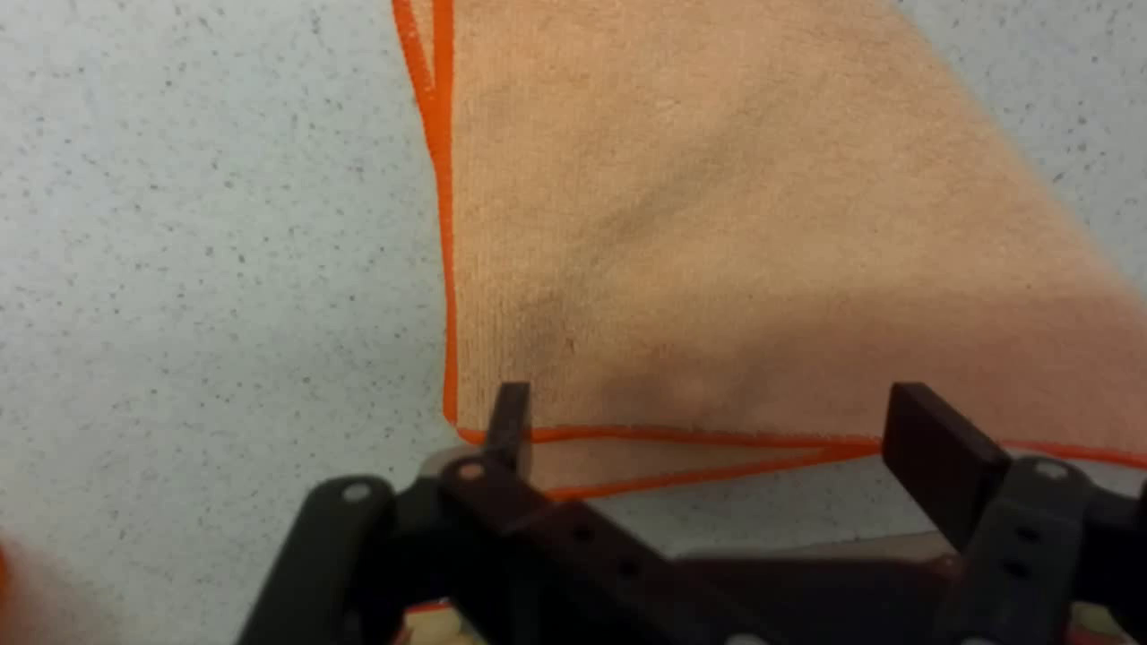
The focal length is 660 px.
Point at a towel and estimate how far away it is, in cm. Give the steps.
Position in the image: (758, 234)
Endpoints: (442, 239), (1089, 239)
Span in the image = 1089 - 442 = 647 px
True span ≈ 20.6 cm
Distance from the camera = focal length × true span / span in the image = 660 × 20.6 / 647 = 21.0 cm
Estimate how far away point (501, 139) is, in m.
0.198
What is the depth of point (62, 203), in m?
0.203
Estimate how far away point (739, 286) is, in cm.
21.4
